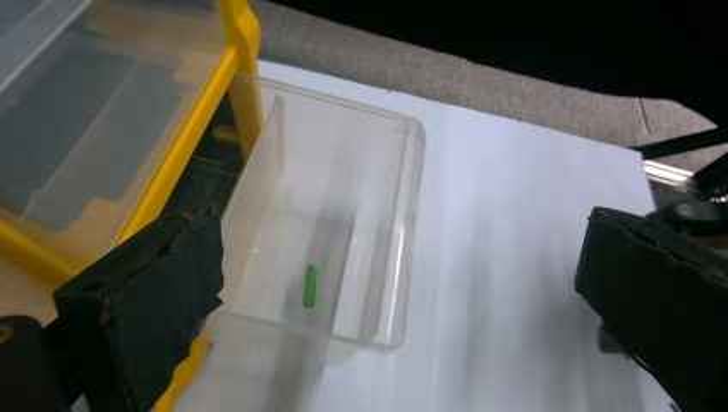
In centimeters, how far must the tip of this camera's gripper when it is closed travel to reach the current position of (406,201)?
5.8

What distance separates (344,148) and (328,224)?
66 millimetres

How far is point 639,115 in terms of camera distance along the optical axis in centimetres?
138.9

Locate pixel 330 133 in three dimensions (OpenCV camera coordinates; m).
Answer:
(-0.019, -0.042, 0.215)

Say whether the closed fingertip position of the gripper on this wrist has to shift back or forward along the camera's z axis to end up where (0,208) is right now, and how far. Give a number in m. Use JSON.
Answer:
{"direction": "back", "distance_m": 0.030}

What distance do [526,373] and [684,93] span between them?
55.50 inches

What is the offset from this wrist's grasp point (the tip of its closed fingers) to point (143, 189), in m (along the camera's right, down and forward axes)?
(-0.087, -0.013, 0.017)

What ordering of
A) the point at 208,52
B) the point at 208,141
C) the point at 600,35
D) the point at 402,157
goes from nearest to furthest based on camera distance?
1. the point at 208,52
2. the point at 402,157
3. the point at 208,141
4. the point at 600,35

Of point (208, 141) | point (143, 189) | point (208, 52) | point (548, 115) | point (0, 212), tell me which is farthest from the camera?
point (548, 115)

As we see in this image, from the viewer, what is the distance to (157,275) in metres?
0.066

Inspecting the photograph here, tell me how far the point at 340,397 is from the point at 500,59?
1.270 m

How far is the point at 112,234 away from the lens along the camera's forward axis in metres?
0.119

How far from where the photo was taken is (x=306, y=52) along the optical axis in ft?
4.135

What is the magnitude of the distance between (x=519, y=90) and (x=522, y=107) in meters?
0.084

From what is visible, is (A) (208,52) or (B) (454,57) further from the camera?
(B) (454,57)

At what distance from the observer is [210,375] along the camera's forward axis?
211 mm

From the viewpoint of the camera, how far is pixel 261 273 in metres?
0.245

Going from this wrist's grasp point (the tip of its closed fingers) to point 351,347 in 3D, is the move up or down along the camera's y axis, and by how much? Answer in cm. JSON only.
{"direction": "down", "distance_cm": 4.5}

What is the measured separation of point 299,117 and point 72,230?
126mm

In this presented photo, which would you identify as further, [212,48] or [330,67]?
[330,67]

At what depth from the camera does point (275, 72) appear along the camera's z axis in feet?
1.117

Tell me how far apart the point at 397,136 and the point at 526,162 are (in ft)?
0.585

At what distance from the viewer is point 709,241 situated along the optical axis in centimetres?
15.7

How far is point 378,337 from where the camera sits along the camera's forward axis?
0.136 metres

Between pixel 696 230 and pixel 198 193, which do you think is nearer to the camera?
pixel 696 230

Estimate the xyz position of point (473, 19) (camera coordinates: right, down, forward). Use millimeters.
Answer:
(336, -577, 1144)

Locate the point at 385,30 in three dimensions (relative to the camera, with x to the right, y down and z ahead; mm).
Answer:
(71, -592, 1246)
